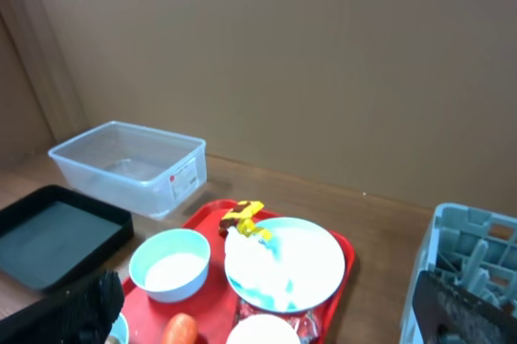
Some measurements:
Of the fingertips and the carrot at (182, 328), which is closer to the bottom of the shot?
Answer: The carrot at (182, 328) is closer to the bottom edge than the fingertips.
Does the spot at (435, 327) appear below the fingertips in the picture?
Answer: Yes.
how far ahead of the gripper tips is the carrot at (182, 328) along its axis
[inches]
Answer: Roughly 7.5 in ahead of the tips.
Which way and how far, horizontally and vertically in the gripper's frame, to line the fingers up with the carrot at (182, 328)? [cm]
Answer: It's 10.2 cm left and 26.0 cm down in the gripper's frame.
